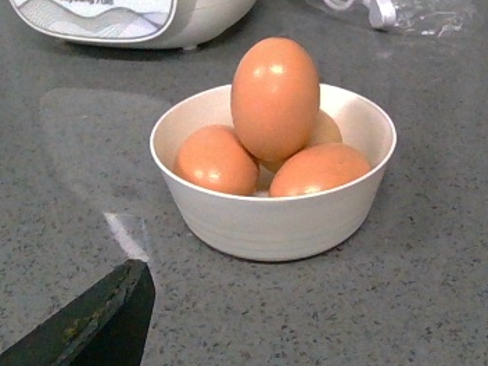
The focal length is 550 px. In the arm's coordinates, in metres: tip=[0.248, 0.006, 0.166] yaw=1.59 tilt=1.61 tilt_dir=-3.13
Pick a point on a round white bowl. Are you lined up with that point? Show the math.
Round white bowl: pixel (255, 229)
Where the gripper would land if it went straight down: below the image
Offset right in the image ≈ -0.038 m
Offset up in the image ≈ 0.116 m
Image right, in the arm's axes = (cos(yaw), sin(yaw)) = (cos(1.59), sin(1.59)) = (-0.019, 1.000)
Image up, in the arm's axes = (-sin(yaw), cos(yaw)) = (-1.000, -0.019)
Move = offset right * image right + offset up * image up = -0.038 * (-0.019, 1.000) + 0.116 * (-1.000, -0.019) = (-0.115, -0.040) m
New position = tip + move = (0.248, 0.006) + (-0.115, -0.040) = (0.133, -0.034) m
Distance to move = sqrt((-0.115)^2 + (-0.040)^2) = 0.122 m
Lined up (within 0.02 m)? 0.122 >= 0.02, so no
